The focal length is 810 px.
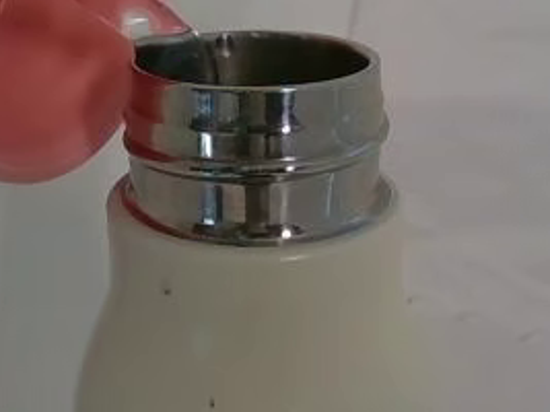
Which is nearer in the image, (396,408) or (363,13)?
(396,408)

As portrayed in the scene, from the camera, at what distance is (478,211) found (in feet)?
1.53

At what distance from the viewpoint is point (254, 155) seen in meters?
0.12

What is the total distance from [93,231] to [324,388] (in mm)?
179

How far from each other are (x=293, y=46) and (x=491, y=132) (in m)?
0.34

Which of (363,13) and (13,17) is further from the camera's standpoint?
(363,13)

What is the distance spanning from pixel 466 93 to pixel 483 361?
0.15 metres

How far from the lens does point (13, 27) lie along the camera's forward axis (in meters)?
0.16

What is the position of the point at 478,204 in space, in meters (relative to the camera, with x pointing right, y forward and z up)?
(0.114, 0.468, 0.000)

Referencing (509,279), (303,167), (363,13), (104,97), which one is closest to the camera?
(303,167)

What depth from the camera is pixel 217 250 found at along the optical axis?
122mm

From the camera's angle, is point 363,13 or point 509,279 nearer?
point 509,279

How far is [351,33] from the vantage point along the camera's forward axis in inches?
19.74

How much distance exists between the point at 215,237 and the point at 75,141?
0.04m

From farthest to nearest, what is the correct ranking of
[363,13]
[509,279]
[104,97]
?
[363,13], [509,279], [104,97]

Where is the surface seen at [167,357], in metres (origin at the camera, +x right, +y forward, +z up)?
(-0.017, 0.128, -0.024)

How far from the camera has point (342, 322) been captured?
0.419 ft

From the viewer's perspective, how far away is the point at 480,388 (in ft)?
1.52

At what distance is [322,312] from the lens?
4.93 inches

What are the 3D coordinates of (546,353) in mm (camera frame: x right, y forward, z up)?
(148, 450, -81)

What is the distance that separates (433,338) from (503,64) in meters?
0.16

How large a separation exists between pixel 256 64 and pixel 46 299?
155 mm

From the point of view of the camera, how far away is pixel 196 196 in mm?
122
